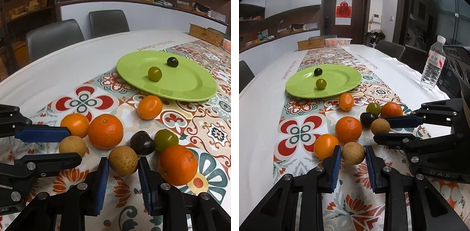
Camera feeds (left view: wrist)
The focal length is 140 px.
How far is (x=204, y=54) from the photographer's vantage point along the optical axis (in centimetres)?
43.9

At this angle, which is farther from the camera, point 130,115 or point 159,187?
point 130,115

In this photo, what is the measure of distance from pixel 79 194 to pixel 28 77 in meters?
0.375

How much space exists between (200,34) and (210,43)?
3.92 inches

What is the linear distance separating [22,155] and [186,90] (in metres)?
0.291

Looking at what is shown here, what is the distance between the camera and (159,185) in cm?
7.4

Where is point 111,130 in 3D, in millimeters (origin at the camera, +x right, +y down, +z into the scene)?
(-4, 15, 138)

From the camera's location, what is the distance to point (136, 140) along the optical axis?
0.139 m

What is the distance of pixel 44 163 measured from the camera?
92mm

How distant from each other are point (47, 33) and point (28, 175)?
90.3 cm

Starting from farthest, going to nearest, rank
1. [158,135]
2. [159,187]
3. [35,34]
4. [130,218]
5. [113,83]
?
[35,34]
[113,83]
[158,135]
[130,218]
[159,187]

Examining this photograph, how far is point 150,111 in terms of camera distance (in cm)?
16.9

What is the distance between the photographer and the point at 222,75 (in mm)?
308

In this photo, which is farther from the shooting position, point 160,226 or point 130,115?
point 130,115

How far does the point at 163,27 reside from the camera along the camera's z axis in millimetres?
1567

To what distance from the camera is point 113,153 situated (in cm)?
12.5

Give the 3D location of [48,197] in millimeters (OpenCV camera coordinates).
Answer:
(-41, 48, 63)

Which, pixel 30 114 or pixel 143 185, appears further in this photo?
pixel 30 114

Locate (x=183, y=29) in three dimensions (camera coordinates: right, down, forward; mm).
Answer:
(926, -1248, 1458)

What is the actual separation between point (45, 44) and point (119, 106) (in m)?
0.789

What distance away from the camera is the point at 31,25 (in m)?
1.040

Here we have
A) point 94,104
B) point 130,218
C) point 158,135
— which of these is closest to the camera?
point 130,218

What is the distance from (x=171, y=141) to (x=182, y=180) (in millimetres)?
45
